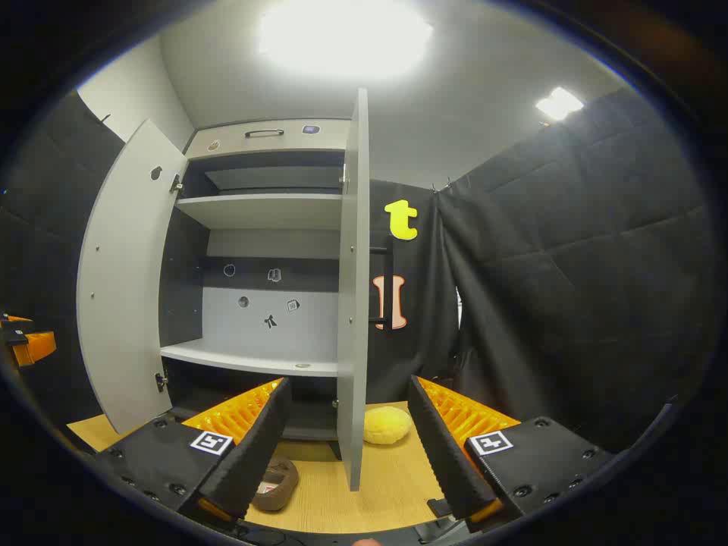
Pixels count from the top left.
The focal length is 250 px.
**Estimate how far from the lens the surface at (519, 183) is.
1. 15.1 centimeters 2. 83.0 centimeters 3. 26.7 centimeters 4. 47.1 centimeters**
2

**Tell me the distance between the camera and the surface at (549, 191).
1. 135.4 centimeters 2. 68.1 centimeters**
2

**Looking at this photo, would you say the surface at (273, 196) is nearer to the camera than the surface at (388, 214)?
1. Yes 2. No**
1

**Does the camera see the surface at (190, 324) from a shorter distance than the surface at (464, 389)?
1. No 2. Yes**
2

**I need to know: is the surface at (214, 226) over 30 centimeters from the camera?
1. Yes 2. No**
1

